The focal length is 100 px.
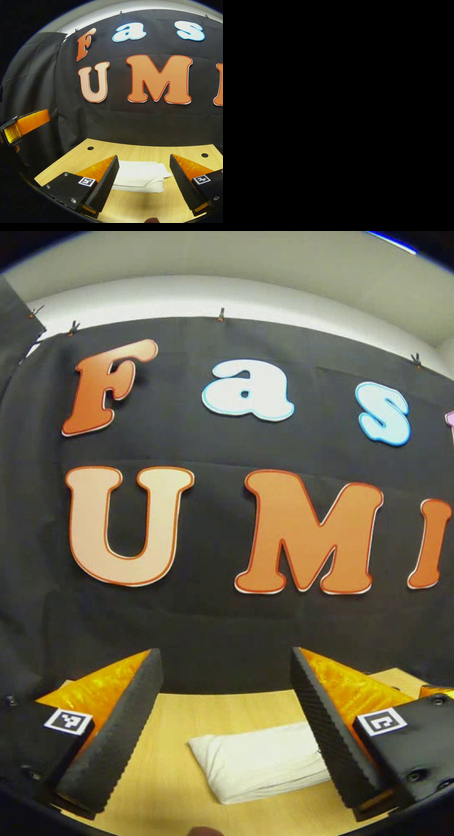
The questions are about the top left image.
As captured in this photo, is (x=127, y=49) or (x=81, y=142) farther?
(x=81, y=142)

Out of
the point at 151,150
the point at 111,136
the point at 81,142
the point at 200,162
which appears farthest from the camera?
the point at 81,142

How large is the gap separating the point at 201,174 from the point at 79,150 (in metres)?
0.748

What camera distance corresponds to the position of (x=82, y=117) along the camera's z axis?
2.499ft

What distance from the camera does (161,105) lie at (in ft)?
1.536

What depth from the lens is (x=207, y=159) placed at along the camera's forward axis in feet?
0.993

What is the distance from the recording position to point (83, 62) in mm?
587

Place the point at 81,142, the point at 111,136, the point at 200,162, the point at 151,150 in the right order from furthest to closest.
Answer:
the point at 81,142, the point at 111,136, the point at 151,150, the point at 200,162

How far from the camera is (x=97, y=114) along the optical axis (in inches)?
26.88

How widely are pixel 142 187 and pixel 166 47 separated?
2.473 ft

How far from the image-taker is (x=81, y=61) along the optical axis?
1.951ft

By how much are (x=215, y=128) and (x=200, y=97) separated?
295 mm

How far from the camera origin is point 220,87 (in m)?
0.267

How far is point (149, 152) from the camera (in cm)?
55.0

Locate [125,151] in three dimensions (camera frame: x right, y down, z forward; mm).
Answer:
(82, 302, 608)

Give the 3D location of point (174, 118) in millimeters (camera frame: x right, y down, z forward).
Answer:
(344, 44, 464)

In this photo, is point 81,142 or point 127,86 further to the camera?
point 81,142

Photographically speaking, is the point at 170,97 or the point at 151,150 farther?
the point at 151,150

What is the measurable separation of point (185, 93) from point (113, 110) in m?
0.430

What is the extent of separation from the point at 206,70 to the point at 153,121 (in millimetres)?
459

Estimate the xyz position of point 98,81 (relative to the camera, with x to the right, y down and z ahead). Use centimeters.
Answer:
(-9.0, -20.7, 58.4)

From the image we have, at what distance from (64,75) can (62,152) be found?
2.536 feet

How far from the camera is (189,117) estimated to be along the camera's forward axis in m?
0.419
